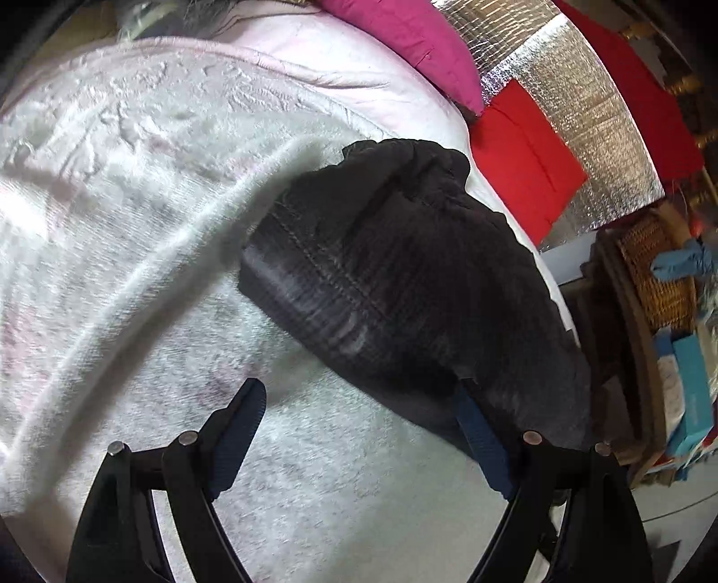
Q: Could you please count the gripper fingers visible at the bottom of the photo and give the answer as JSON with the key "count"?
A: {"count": 2}
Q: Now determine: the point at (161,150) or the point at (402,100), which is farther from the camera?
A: Of the point at (161,150) and the point at (402,100), the more distant from the viewpoint is the point at (402,100).
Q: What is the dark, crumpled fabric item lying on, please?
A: The dark fabric item is lying on a pale, fuzzy blanket.
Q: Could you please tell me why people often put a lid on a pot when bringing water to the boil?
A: A lid keeps heat and steam in, so the water boils sooner and less energy is used.
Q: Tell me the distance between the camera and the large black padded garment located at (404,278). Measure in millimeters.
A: The estimated depth of the large black padded garment located at (404,278) from the camera is 128 mm.
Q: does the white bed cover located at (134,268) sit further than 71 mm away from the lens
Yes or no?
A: yes
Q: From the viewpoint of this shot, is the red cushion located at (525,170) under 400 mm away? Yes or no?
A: no
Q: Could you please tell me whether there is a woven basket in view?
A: Yes, there is a woven basket on the right side of the photo.
